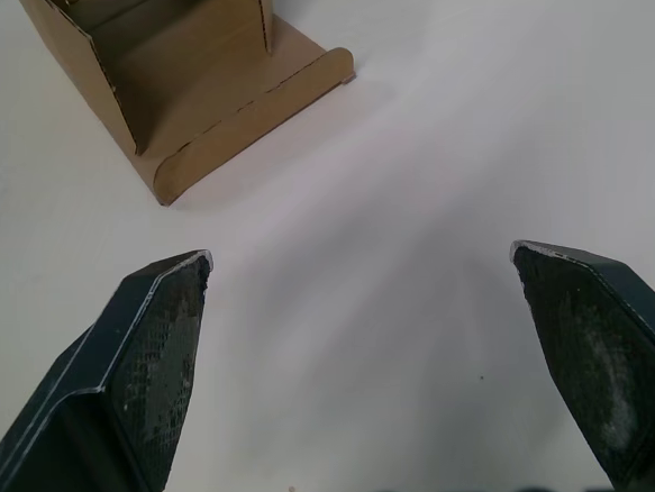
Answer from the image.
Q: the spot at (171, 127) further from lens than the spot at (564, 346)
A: yes
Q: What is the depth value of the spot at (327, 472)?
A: Roughly 11.6 cm.
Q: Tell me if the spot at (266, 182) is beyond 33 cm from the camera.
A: no
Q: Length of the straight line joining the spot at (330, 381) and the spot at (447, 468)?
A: That's roughly 3.8 cm.
